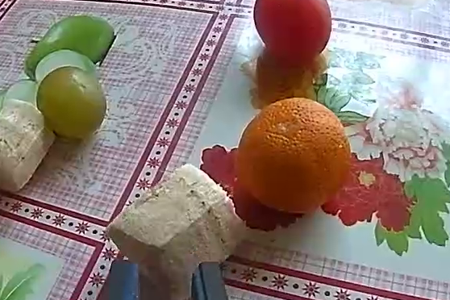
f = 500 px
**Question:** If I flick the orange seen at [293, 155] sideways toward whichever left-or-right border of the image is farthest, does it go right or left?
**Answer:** Left

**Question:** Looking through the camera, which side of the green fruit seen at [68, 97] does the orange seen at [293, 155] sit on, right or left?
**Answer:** Right

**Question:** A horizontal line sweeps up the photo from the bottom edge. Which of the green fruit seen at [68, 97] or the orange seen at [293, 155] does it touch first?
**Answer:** The orange

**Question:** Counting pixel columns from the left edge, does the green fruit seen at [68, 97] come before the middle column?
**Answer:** Yes

